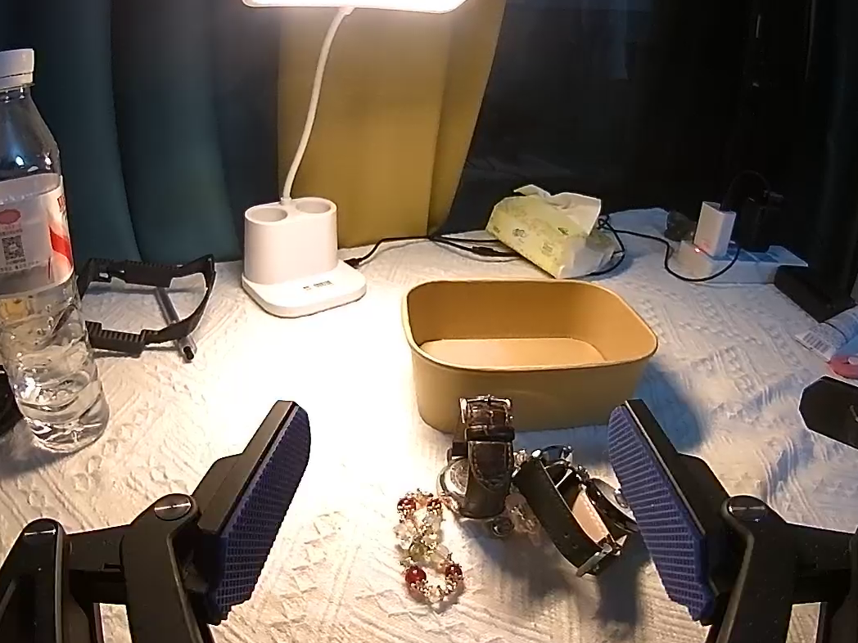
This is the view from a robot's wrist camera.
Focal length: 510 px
The tissue pack, length end to end? Roughly is fine. -> 5 inches
How far away from the viewer does the empty yellow box sit? Roughly is fine. -> 16 inches
The empty yellow box at (531, 342) to the tissue pack at (551, 236), how far? Roughly is fine. -> 6 inches
What's the depth to the lit white desk lamp? Roughly is fine. -> 17 inches
